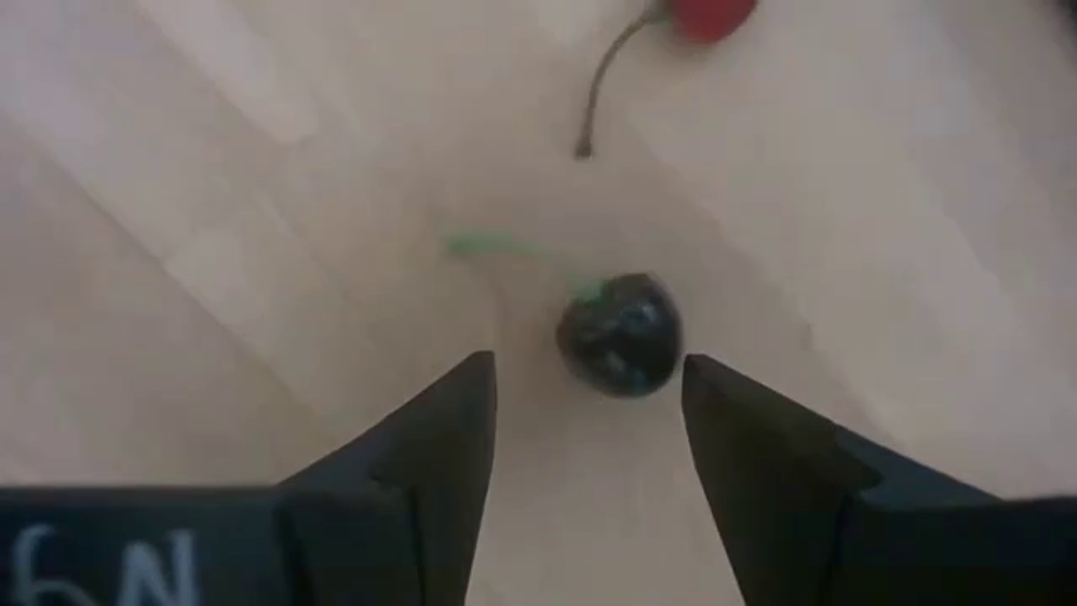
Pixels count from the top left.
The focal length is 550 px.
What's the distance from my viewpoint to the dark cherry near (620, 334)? 11.6 centimeters
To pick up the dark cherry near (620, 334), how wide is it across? 2.7 centimeters
